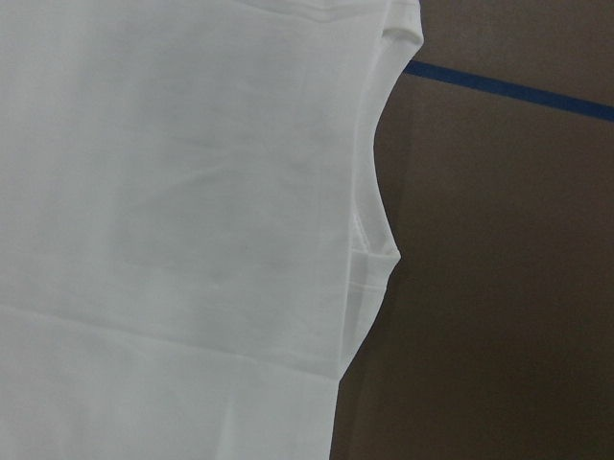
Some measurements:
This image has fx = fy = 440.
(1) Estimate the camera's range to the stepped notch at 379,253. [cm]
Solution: Roughly 28.4 cm
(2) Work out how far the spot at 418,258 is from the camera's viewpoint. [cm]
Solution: Roughly 28.6 cm
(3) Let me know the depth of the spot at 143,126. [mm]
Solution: Roughly 291 mm
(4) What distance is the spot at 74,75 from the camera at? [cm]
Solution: Roughly 29.4 cm
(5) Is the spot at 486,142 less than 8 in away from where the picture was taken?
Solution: No
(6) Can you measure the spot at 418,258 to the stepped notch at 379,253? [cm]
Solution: Roughly 2.6 cm
